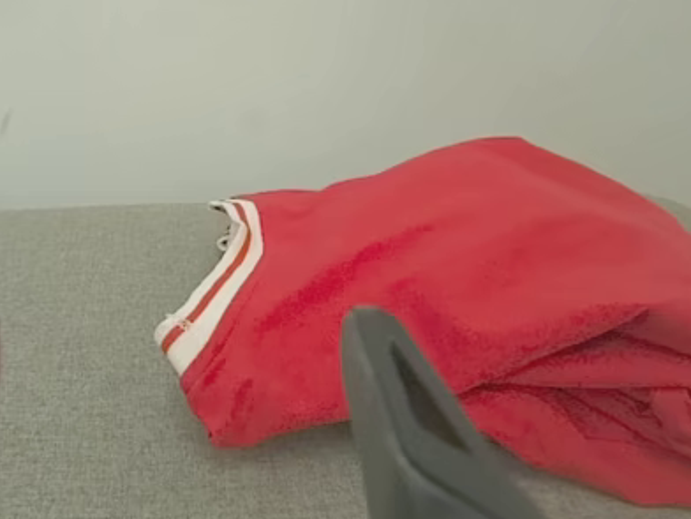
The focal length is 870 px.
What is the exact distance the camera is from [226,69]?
0.583m

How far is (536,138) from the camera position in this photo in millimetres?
652

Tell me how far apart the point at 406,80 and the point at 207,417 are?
1.294 ft

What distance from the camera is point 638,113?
66.3 cm

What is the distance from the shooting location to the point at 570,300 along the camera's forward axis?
11.19 inches

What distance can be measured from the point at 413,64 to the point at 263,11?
11.0cm

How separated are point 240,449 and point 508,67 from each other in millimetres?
414

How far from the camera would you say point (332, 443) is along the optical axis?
0.293m

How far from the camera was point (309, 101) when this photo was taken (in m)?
0.605

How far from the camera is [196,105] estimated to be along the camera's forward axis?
590 mm

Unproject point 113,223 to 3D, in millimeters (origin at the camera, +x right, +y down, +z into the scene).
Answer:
(-118, -18, 431)

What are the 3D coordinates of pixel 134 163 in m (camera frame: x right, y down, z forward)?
(-0.149, -0.068, 0.602)

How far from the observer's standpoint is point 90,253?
1.306ft

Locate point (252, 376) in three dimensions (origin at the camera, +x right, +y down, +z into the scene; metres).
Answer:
(-0.029, 0.037, 0.273)

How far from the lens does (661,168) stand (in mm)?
689
